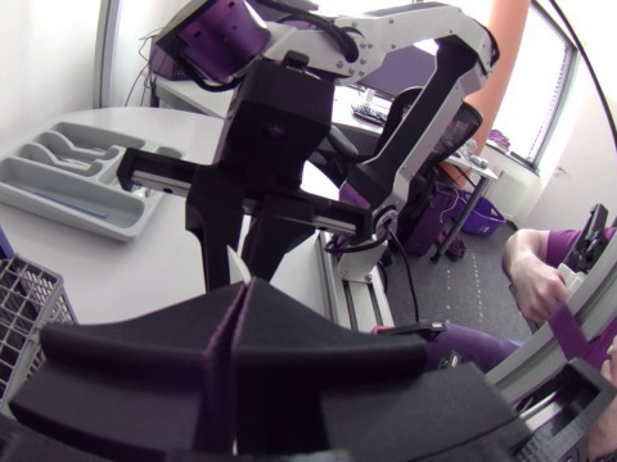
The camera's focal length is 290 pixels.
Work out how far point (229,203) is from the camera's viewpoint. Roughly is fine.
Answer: ~6 inches
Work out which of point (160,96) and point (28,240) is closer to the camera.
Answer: point (28,240)
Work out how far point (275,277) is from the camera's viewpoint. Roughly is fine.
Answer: ~17 inches
